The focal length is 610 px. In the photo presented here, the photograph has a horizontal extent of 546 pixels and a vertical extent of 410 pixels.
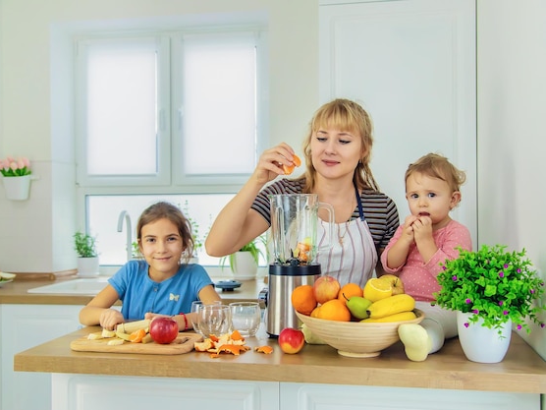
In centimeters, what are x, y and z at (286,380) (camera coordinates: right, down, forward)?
(3, 36, 124)

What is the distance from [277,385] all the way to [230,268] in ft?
6.89

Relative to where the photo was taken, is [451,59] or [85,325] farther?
[451,59]

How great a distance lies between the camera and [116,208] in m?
3.62

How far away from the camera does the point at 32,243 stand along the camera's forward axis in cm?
336

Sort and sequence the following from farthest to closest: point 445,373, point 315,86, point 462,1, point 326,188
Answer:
point 315,86 → point 462,1 → point 326,188 → point 445,373

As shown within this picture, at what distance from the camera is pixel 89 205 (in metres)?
3.64

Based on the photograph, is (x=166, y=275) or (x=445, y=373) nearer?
(x=445, y=373)

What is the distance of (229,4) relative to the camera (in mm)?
3193

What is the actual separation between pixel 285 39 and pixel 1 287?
1887mm

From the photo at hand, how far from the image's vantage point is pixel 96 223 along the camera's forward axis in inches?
143

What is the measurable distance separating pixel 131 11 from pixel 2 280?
1554mm

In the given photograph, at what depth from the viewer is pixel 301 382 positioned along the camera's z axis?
1296 millimetres

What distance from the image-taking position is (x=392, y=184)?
244 centimetres

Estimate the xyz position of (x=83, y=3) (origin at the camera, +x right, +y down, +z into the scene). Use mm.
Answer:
(-1026, -1093, 3324)

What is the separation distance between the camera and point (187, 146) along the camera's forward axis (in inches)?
137

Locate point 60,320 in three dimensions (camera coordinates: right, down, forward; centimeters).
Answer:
(-97, 53, 280)

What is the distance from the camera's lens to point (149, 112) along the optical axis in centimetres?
353

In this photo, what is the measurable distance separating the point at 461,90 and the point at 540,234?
1185mm

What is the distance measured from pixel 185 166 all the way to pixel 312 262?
2.09 metres

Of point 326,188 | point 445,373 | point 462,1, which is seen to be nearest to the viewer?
point 445,373

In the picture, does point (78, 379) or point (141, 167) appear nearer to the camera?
point (78, 379)

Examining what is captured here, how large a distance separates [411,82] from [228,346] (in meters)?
1.50
